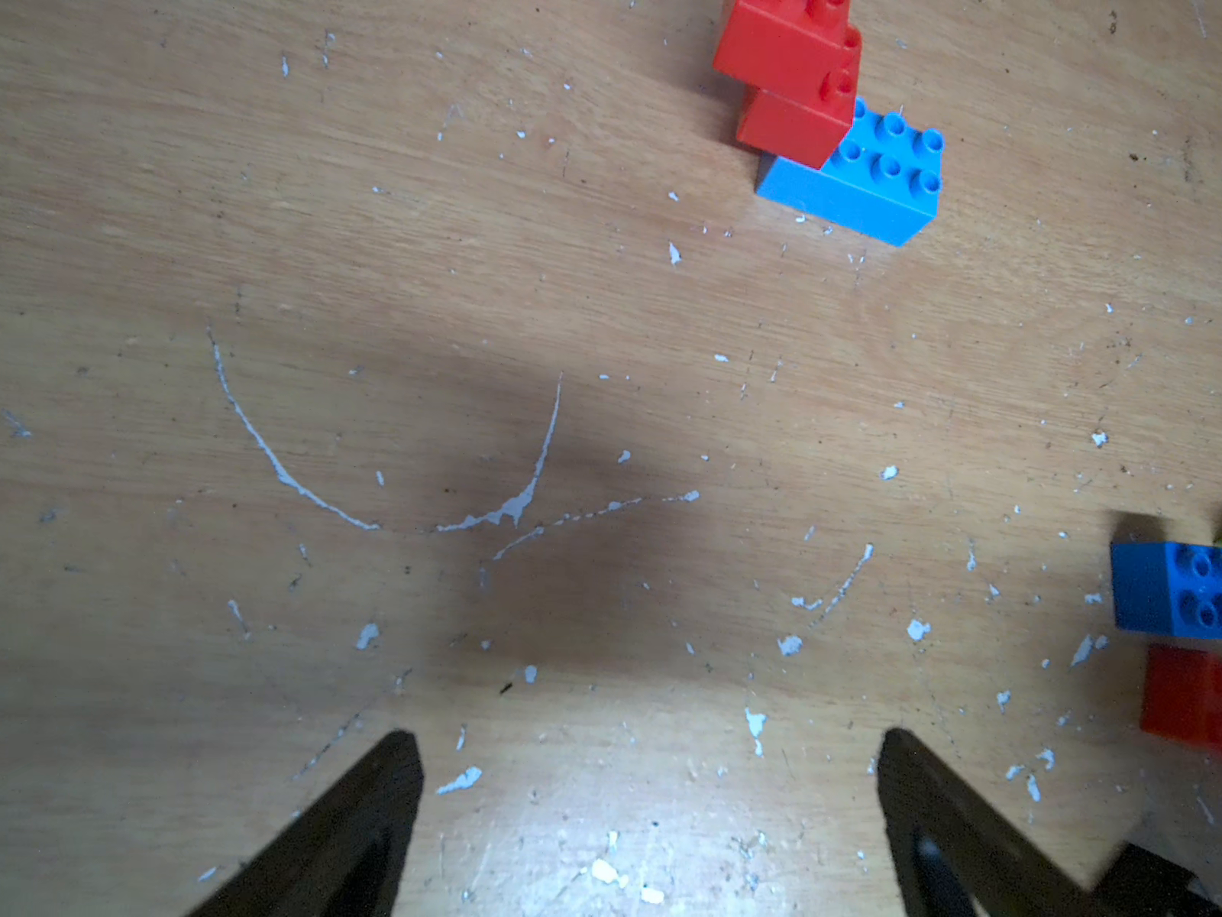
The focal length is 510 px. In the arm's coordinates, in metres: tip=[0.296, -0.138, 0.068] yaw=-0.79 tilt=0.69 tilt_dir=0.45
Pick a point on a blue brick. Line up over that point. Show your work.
Blue brick: at (876, 186)
Where the gripper would land: (582, 680)
Gap right in the image ≈ 0.099 m
Gap up in the image ≈ 0.155 m
Image right, in the arm's axes = (cos(yaw), sin(yaw)) = (cos(-0.79), sin(-0.79)) = (0.704, -0.710)
Image up, in the arm's axes = (-sin(yaw), cos(yaw)) = (0.710, 0.704)
Move = gap right × image right + gap up × image up = 0.099 × (0.704, -0.710) + 0.155 × (0.710, 0.704) = (0.180, 0.039) m
Goal = tip + move = (0.296, -0.138) + (0.180, 0.039) = (0.476, -0.099) m
Distance to move = √(0.180² + 0.039²) = 0.184 m
Already lined up (within 0.02 m)? 0.184 ≥ 0.02, so no
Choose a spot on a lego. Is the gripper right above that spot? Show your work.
Lego: at (1212, 704)
Where the gripper would land: (582, 680)
Gap right in the image ≈ 0.225 m
Gap up in the image ≈ -0.016 m
Image right, in the arm's axes = (cos(yaw), sin(yaw)) = (cos(-0.79), sin(-0.79)) = (0.704, -0.710)
Image up, in the arm's axes = (-sin(yaw), cos(yaw)) = (0.710, 0.704)
Move = gap right × image right + gap up × image up = 0.225 × (0.704, -0.710) + (-0.016) × (0.710, 0.704) = (0.147, -0.171) m
Goal = tip + move = (0.296, -0.138) + (0.147, -0.171) = (0.443, -0.309) m
Distance to move = √(0.147² + (-0.171)²) = 0.225 m
Lined up (within 0.02 m)? 0.225 ≥ 0.02, so no
